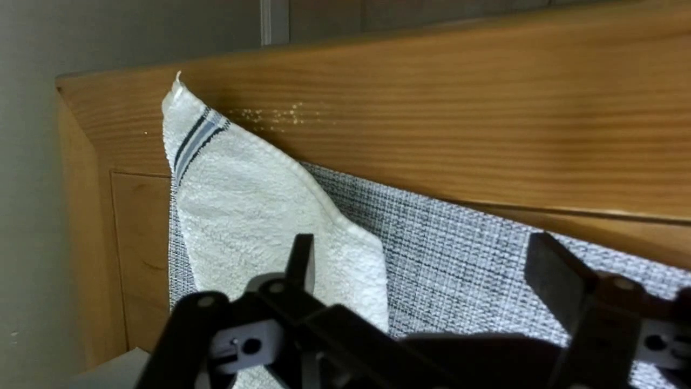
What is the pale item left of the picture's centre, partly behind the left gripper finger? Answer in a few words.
A white cloth with dark stripes
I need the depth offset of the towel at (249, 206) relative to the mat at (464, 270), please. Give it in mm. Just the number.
30
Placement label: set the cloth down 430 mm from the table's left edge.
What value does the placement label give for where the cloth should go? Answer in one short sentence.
The label gives 430 mm from the table's left edge.
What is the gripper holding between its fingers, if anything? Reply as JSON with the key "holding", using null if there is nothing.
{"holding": null}
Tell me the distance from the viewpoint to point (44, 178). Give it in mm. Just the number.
594
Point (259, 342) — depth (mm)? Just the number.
114
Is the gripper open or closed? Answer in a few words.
It is open.
